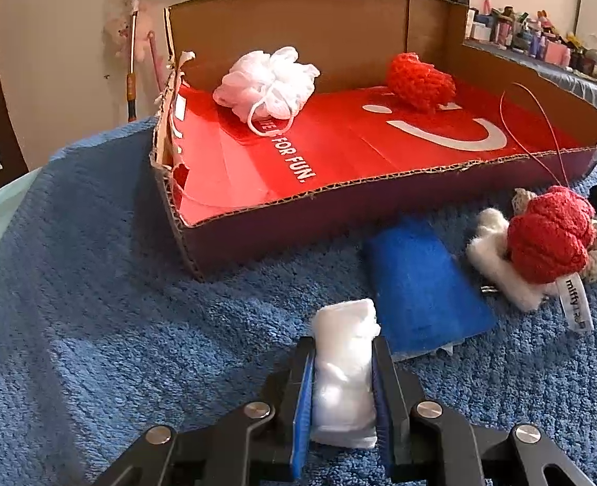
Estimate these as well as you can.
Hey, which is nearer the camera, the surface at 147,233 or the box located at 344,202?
box located at 344,202
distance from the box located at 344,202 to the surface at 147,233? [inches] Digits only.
4.7
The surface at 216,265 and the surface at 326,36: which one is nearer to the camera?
surface at 216,265
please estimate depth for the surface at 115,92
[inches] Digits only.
41.5
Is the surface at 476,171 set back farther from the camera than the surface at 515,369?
yes
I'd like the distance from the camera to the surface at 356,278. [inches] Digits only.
5.9
